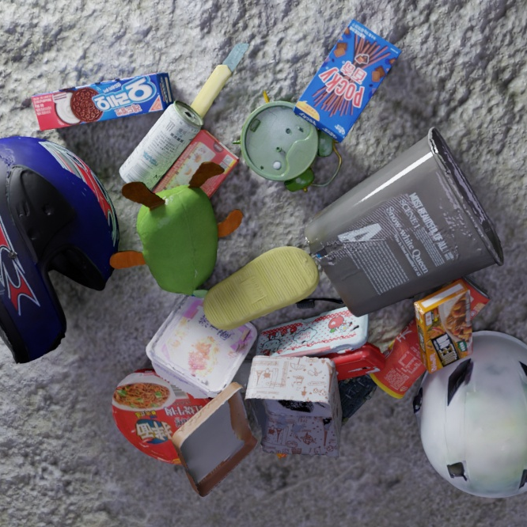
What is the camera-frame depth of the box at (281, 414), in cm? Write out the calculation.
Opposite edges: (172, 442), (338, 390)
Actual size across the view ≈ 26.5 cm
Size in pixels = sqrt((338 - 172)^2 + (442 - 390)^2) = 174 px
Focal length ≈ 730 px
Depth = focal length * actual size / size in pixels = 730 * 26.5 / 174 = 111.2 cm
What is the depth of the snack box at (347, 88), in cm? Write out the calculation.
Opposite edges: (377, 34), (316, 126)
Actual size across the view ≈ 15.8 cm
Size in pixels = sqrt((377 - 316)^2 + (126 - 34)^2) = 110 px
Depth = focal length * actual size / size in pixels = 730 * 15.8 / 110 = 104.9 cm
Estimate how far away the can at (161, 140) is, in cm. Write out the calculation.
Opposite edges: (189, 105), (127, 182)
Actual size across the view ≈ 15.2 cm
Size in pixels = sqrt((189 - 127)^2 + (182 - 105)^2) = 99 px
Depth = focal length * actual size / size in pixels = 730 * 15.2 / 99 = 112.1 cm
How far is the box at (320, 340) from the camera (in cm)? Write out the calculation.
Opposite edges: (256, 354), (368, 322)
Actual size across the view ≈ 18.4 cm
Size in pixels = sqrt((368 - 256)^2 + (354 - 322)^2) = 116 px
Depth = focal length * actual size / size in pixels = 730 * 18.4 / 116 = 115.8 cm
